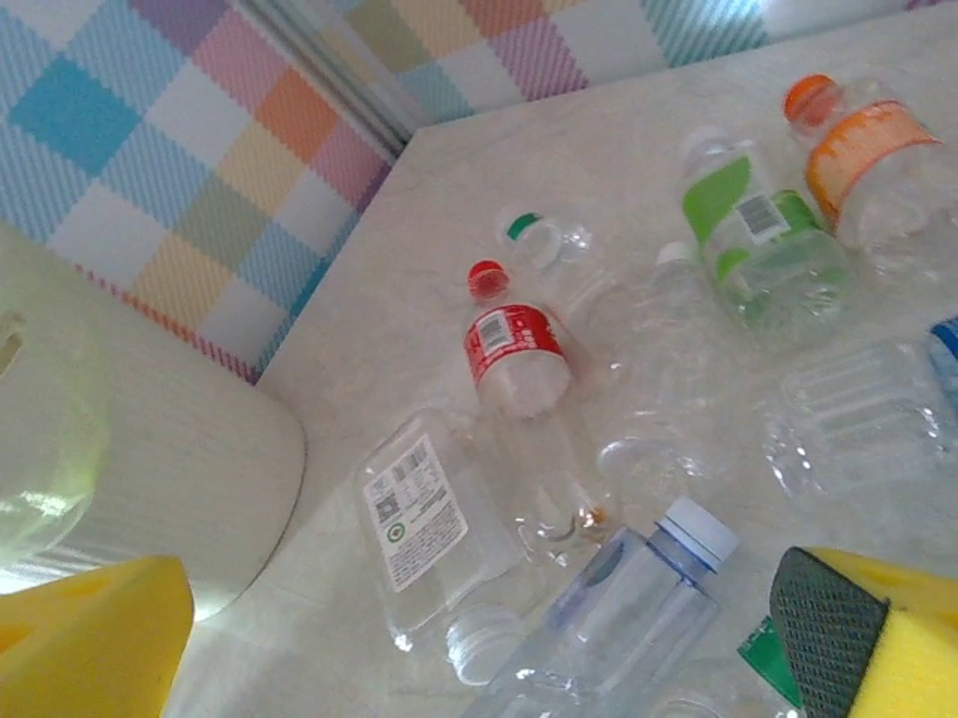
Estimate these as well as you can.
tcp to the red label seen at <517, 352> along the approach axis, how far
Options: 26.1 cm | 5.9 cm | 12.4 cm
26.1 cm
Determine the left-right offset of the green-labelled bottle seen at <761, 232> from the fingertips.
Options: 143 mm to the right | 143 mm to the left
143 mm to the right
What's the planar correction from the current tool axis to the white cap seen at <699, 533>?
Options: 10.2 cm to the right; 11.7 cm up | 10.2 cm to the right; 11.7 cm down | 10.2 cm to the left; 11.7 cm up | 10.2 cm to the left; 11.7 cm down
10.2 cm to the right; 11.7 cm down
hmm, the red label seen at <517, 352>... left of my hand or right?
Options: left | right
right
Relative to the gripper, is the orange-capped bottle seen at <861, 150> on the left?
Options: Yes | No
No
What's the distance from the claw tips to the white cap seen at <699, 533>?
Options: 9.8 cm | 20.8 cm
20.8 cm
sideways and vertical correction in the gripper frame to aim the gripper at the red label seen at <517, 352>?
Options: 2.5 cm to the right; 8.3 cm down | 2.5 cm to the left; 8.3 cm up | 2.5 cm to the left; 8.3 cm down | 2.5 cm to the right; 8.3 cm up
2.5 cm to the right; 8.3 cm down
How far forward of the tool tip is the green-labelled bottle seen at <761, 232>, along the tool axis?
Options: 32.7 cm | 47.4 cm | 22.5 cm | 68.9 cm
22.5 cm
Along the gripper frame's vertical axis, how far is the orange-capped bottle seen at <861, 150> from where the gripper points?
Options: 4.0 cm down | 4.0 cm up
4.0 cm up
